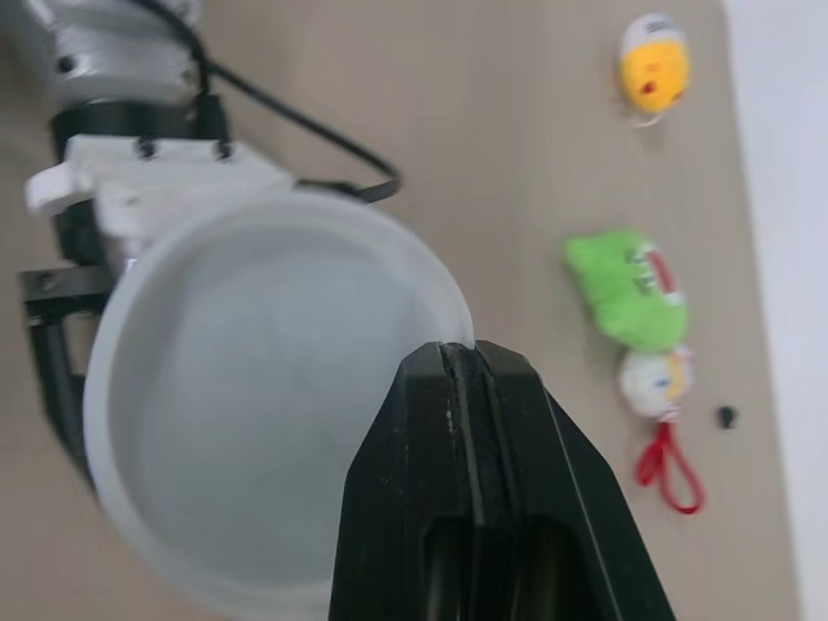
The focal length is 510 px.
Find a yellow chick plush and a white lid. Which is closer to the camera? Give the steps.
Yellow chick plush: pixel (653, 48), depth ≈ 46.1 cm
White lid: pixel (254, 339), depth ≈ 9.7 cm
Comparison: 9.7 < 46.1
Answer: white lid
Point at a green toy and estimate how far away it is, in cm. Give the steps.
Position in the image: (630, 291)
Edges: (603, 234), (660, 350)
Size in pixels = √((660 - 603)² + (350 - 234)²) = 129 px
True size ≈ 9.6 cm
Distance = focal length · true size / size in pixels = 510 · 9.6 / 129 = 38.0 cm
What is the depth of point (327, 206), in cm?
9.5
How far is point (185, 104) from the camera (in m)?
0.195
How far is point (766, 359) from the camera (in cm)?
57.5
